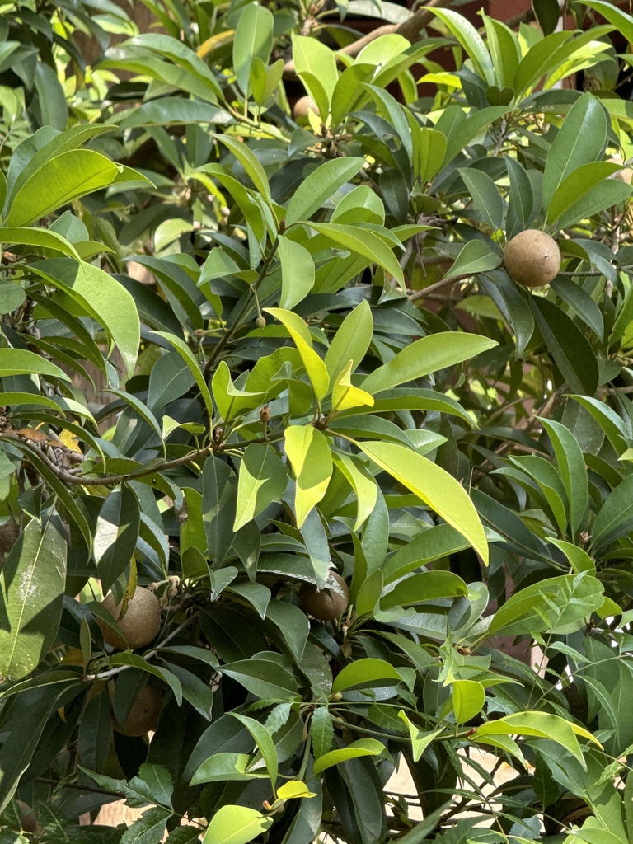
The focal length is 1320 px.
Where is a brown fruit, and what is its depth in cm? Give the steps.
Pixel: (133, 620)
Edge pixels: (105, 641), (158, 599)
Apparent size = √((158 - 105)² + (641 - 599)²) = 68 px
Real size ≈ 5.9 cm
Distance from the camera = focal length × real size / apparent size = 1320 × 5.9 / 68 = 114.5 cm
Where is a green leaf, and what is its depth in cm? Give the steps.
Pixel: (425, 358)
Edge pixels: (361, 385), (494, 341)
Apparent size = √((494 - 361)² + (385 - 341)²) = 140 px
Real size ≈ 10.8 cm
Distance from the camera = focal length × real size / apparent size = 1320 × 10.8 / 140 = 101.8 cm
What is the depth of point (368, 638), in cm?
118.9
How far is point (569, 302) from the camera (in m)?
1.37
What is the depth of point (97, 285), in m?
1.02
